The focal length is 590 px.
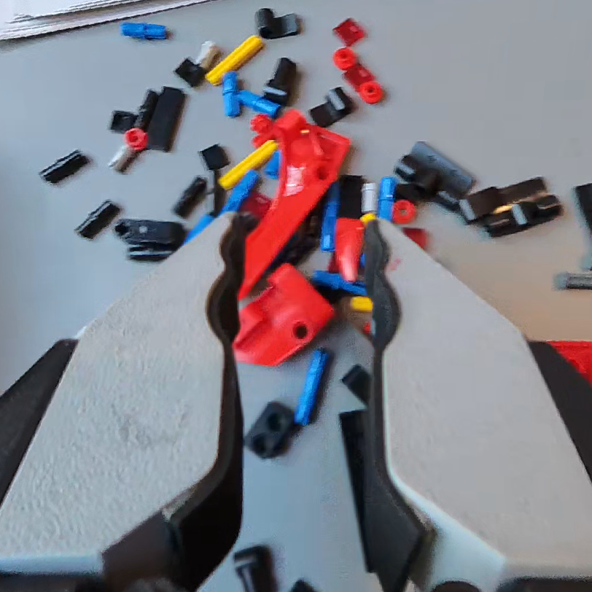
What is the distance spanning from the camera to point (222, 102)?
21.2cm

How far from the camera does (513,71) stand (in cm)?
20.3

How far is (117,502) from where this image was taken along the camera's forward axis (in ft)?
0.232

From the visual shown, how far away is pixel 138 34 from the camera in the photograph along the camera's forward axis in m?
0.216

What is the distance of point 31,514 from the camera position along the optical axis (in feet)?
0.228

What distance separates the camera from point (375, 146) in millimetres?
204
